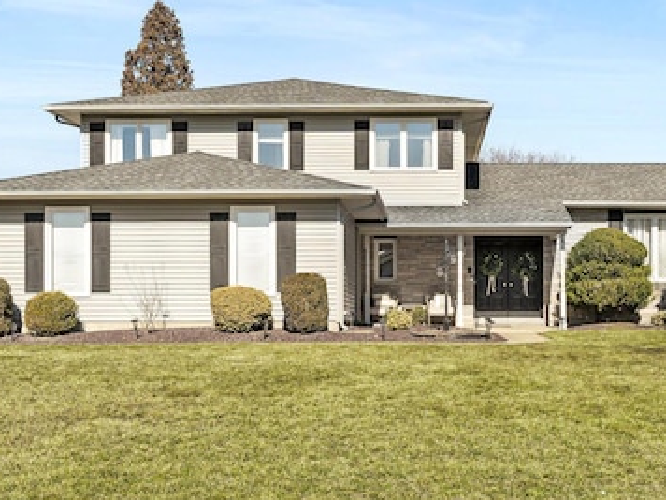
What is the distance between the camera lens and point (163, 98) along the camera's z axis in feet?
86.2

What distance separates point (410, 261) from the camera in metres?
25.4

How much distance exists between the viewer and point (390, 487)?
911 centimetres

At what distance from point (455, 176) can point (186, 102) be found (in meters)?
7.10

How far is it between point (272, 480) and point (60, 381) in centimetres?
614

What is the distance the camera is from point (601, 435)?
1082 cm

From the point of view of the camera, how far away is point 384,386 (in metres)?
13.6

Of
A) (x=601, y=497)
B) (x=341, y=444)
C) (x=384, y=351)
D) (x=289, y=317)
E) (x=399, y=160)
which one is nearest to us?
(x=601, y=497)

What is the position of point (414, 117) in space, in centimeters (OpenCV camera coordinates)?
(204, -334, 2490)

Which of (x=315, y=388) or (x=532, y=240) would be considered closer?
(x=315, y=388)

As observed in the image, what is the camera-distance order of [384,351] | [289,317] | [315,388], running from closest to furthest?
[315,388]
[384,351]
[289,317]

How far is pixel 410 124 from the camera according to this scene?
25004 millimetres

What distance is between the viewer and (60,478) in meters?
9.75

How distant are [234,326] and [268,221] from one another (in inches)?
102

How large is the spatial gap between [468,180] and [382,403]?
55.3 ft

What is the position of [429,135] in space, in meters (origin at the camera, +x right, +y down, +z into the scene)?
(2.42, -2.87, 24.94)

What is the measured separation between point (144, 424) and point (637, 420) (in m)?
5.73

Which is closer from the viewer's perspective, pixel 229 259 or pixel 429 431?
pixel 429 431

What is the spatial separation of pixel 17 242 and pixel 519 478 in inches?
627

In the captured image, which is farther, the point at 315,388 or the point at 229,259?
the point at 229,259

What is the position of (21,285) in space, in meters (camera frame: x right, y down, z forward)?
(-6.74, 0.76, 22.44)

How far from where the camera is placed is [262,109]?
25.1 m

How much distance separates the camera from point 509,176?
28.8 m
